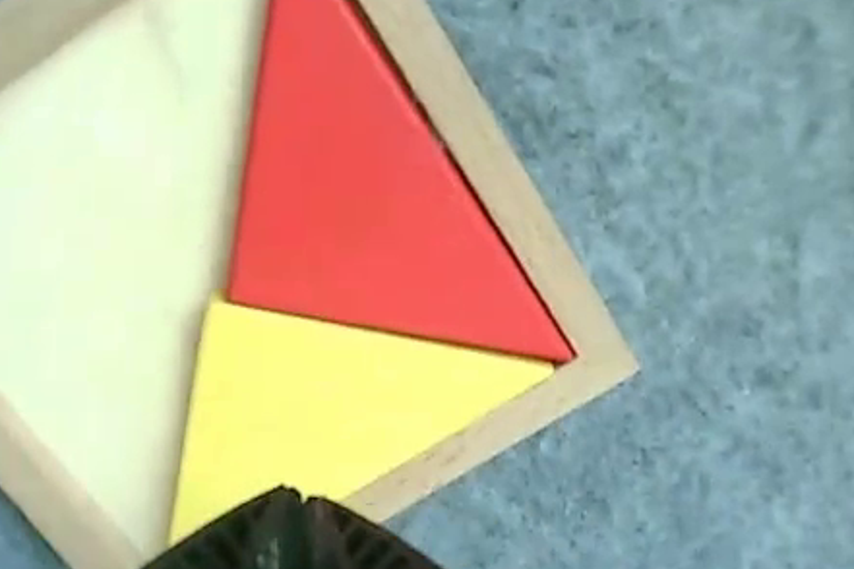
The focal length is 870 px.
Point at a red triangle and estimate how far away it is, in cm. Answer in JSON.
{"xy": [363, 229], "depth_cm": 15.9}
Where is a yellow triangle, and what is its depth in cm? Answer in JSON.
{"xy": [316, 407], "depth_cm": 16.9}
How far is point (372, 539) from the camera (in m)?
0.115
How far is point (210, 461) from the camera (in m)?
0.172
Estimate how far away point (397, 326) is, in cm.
16.5
